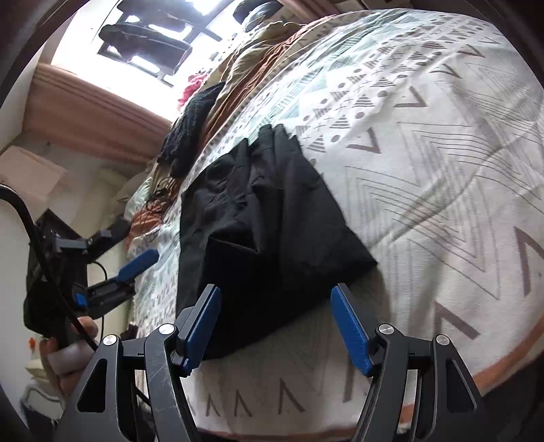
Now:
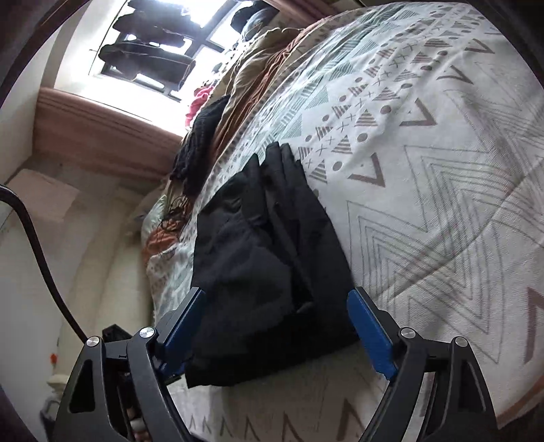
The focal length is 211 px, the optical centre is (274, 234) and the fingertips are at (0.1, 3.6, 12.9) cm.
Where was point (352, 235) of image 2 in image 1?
[351, 194]
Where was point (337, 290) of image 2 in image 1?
[333, 244]
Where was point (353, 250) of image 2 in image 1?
[351, 206]
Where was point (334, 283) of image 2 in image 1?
[328, 241]
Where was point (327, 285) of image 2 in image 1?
[321, 244]
